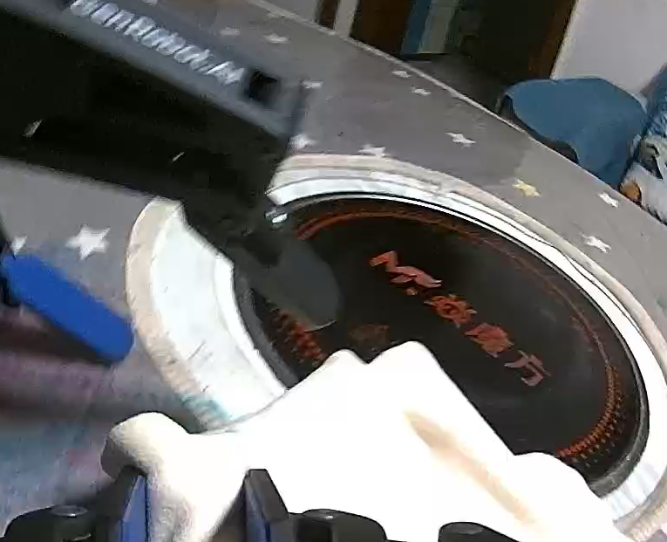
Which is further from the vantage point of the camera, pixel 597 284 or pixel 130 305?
pixel 597 284

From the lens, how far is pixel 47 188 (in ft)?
1.052

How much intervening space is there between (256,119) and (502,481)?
16.1 centimetres

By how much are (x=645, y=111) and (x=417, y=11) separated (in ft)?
5.705

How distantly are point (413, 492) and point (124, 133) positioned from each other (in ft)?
0.481

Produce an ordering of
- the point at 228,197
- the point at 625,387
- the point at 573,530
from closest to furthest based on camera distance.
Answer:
the point at 228,197
the point at 573,530
the point at 625,387

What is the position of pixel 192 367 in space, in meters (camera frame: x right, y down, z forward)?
(-0.055, 0.038, 0.248)

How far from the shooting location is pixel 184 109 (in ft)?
0.379

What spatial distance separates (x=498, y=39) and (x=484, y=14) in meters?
0.180

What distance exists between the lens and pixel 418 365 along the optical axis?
266 millimetres

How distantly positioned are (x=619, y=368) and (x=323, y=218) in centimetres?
19.4

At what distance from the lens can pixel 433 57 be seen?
358.7cm

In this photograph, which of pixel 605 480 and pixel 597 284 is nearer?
pixel 605 480

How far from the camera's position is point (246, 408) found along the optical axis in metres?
0.239

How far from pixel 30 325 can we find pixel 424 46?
11.525 ft

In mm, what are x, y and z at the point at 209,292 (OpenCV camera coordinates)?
(-56, 10, 292)

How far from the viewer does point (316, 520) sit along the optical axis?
0.096 m

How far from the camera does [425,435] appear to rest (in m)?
0.231

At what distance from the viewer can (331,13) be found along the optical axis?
261.9cm

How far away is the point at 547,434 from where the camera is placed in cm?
28.3

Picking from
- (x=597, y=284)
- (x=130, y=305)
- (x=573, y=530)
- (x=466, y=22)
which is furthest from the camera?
(x=466, y=22)

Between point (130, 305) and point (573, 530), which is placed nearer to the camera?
point (573, 530)

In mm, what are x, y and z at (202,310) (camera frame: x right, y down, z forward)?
(-57, 17, 280)
